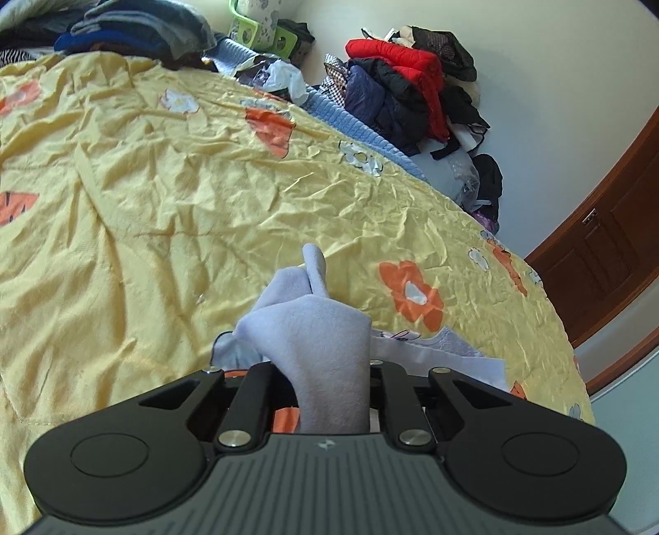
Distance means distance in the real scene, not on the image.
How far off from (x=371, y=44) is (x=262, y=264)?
5.281 ft

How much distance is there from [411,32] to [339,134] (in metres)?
1.35

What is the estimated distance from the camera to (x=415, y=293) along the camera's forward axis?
343mm

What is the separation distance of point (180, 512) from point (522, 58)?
2.32m

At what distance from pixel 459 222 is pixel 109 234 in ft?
2.06

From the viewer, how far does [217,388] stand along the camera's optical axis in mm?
82

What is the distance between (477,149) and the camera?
1744 mm

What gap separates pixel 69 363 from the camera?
0.12 m

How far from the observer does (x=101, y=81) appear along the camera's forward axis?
273 mm

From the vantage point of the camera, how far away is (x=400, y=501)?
4.0 cm

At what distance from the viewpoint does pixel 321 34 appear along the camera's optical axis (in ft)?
6.25

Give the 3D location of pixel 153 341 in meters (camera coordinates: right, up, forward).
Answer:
(-0.102, -0.040, 0.161)

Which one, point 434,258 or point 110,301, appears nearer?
point 110,301

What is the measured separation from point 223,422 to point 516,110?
2.20m

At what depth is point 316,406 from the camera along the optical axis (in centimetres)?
8.7

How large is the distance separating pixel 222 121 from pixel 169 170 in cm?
16.9

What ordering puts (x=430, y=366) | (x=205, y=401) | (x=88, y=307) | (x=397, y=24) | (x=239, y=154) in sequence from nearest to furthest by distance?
(x=205, y=401)
(x=88, y=307)
(x=430, y=366)
(x=239, y=154)
(x=397, y=24)

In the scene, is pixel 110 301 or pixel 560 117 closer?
pixel 110 301

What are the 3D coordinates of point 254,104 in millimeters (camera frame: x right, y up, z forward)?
(-124, 296, 471)

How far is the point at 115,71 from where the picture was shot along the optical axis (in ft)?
0.98

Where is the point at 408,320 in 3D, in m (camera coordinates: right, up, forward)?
(0.085, -0.047, 0.304)

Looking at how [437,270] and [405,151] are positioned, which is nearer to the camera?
[437,270]

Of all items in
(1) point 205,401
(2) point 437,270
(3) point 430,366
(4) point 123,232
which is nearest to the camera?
(1) point 205,401
